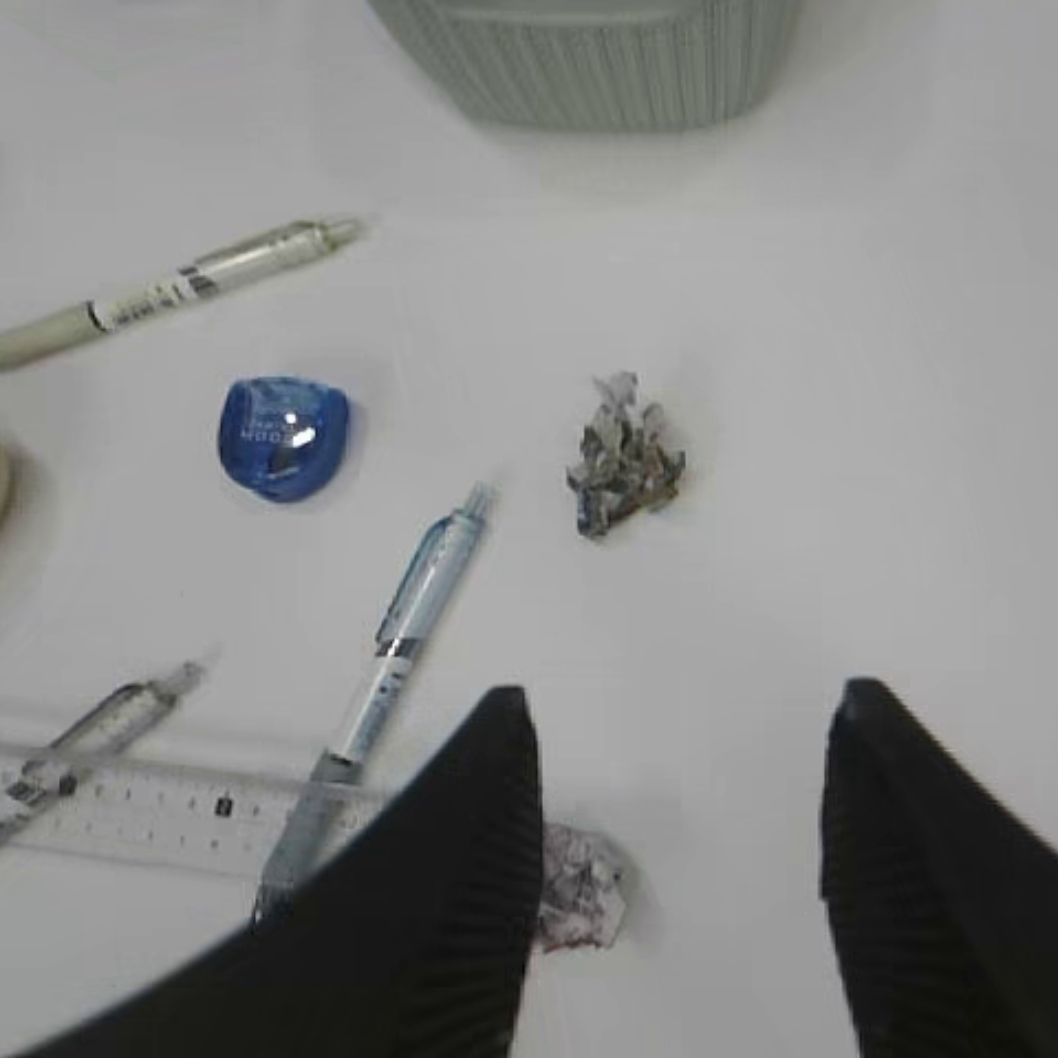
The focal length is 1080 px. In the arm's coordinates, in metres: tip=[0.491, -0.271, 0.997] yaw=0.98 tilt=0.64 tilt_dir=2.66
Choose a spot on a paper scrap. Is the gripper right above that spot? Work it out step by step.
Paper scrap: at (574, 887)
Where the gripper would land: (722, 712)
Gap right in the picture ≈ -0.042 m
Gap up in the picture ≈ -0.047 m
Picture right, in the arm's axes = (cos(yaw), sin(yaw)) = (cos(0.98), sin(0.98)) = (0.557, 0.830)
Picture up, in the arm's axes = (-sin(yaw), cos(yaw)) = (-0.830, 0.557)
Move = gap right × picture right + gap up × picture up = -0.042 × (0.557, 0.830) + (-0.047) × (-0.830, 0.557) = (0.016, -0.061) m
Goal = tip + move = (0.491, -0.271) + (0.016, -0.061) = (0.507, -0.332) m
Length of the move = √(0.016² + (-0.061)²) = 0.063 m
Lined up (within 0.02 m)? 0.063 ≥ 0.02, so no
